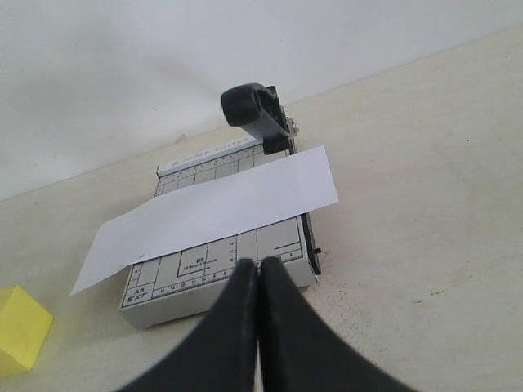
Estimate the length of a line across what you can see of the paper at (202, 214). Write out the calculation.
Actual span ≈ 28.0 cm
Edge pixels: (88, 255), (329, 170)
Span in pixels = √((329 - 88)² + (255 - 170)²) = 256 px
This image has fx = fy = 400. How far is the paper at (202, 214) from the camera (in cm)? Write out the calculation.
Distance from the camera = focal length × actual span / span in pixels = 400 × 28.0 / 256 = 43.8 cm
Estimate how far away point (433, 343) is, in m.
0.279
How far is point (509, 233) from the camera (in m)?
0.323
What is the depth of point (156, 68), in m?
0.589
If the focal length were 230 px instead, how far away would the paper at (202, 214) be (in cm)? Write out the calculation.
Distance from the camera = focal length × actual span / span in pixels = 230 × 28.0 / 256 = 25.2 cm
